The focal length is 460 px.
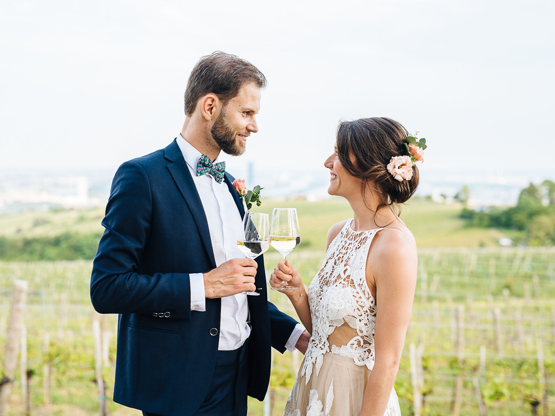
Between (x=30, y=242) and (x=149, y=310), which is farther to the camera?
(x=30, y=242)

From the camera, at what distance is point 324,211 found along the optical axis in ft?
126

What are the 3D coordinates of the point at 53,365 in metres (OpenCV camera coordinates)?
(-2.97, 2.08, 6.05)

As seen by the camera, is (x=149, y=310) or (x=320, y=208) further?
(x=320, y=208)

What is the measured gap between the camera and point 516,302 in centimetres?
1379

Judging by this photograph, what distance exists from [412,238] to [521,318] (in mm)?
9455

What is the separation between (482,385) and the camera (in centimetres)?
663

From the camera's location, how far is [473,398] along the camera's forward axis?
6.24 m

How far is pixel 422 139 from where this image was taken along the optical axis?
6.75 ft

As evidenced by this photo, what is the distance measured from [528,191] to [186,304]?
4538cm

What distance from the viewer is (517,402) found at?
246 inches

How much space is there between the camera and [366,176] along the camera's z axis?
2.04 metres

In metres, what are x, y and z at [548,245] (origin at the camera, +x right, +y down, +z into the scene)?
(20.26, 2.78, 34.18)

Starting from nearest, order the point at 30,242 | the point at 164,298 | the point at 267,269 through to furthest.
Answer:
1. the point at 164,298
2. the point at 267,269
3. the point at 30,242

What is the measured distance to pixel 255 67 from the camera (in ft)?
7.48

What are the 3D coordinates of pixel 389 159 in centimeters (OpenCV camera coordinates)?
(50, -22, 204)

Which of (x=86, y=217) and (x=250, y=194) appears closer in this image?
(x=250, y=194)

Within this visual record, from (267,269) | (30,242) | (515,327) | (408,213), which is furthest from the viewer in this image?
(30,242)

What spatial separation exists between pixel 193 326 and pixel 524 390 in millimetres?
4749

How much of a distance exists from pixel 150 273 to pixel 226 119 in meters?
0.79

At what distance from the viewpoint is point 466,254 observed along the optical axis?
2198cm

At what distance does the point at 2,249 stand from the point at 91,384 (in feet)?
111

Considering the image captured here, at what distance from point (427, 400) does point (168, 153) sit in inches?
217
